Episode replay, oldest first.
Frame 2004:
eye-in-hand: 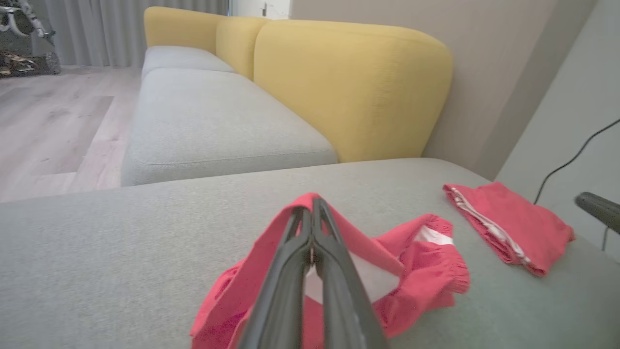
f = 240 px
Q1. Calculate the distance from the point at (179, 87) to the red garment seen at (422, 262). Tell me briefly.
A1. It comes to 40.9 in.

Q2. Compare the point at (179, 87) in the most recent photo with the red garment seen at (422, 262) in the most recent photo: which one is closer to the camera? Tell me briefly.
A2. The red garment seen at (422, 262) in the most recent photo, it seems.

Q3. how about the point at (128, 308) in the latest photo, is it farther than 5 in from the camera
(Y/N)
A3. Y

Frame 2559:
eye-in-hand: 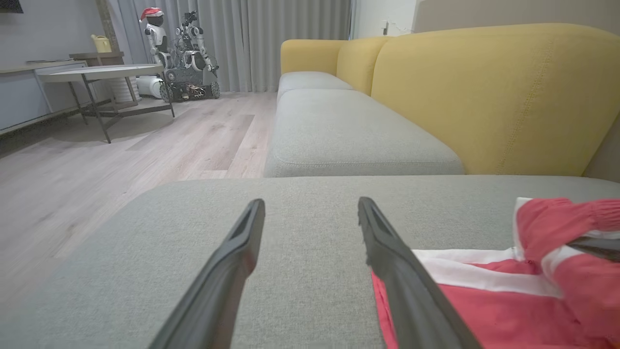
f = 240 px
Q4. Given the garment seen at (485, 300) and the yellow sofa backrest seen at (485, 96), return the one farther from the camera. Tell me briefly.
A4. It would be the yellow sofa backrest.

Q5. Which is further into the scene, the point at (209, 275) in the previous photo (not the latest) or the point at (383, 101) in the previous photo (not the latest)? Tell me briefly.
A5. The point at (383, 101) in the previous photo (not the latest) is more distant.

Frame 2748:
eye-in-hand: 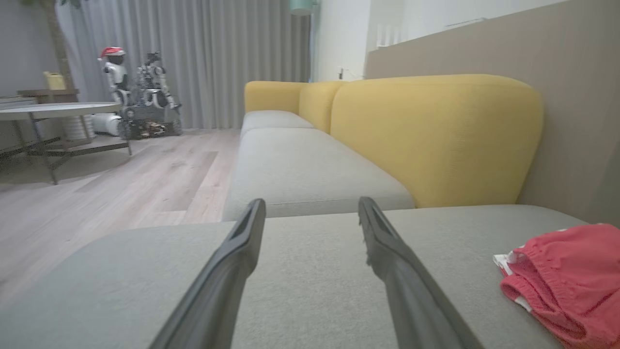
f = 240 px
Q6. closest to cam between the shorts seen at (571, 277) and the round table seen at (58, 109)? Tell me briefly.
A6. The closer one is the shorts.

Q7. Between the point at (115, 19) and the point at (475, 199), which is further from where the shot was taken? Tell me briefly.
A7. It would be the point at (115, 19).

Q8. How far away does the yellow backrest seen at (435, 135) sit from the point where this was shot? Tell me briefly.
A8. Approximately 26.7 in.

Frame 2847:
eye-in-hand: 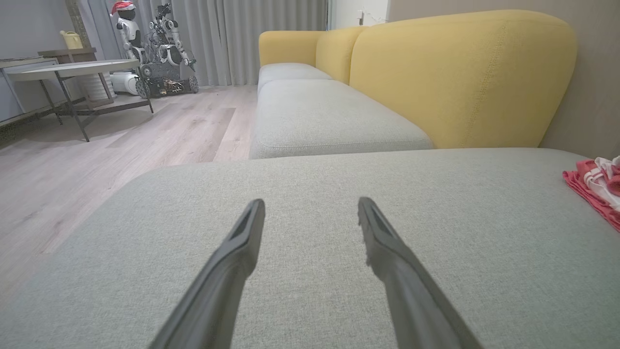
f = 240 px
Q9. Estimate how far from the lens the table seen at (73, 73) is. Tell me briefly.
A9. That's 54.8 in.

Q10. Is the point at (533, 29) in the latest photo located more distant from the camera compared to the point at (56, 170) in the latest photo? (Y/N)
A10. N

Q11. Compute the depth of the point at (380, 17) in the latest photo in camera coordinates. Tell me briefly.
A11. Roughly 67.5 in from the viewpoint.

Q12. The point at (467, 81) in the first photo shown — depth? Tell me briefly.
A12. I'd estimate 27.4 in.

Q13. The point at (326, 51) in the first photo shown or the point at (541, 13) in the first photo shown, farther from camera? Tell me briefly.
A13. The point at (326, 51) in the first photo shown is deeper.

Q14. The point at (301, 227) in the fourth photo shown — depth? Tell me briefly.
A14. I'd say 11.8 in.

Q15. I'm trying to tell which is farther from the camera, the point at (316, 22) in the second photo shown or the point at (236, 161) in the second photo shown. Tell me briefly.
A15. The point at (316, 22) in the second photo shown is the farther one.

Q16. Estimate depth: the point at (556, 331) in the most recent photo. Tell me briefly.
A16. I'd say 7.8 in.

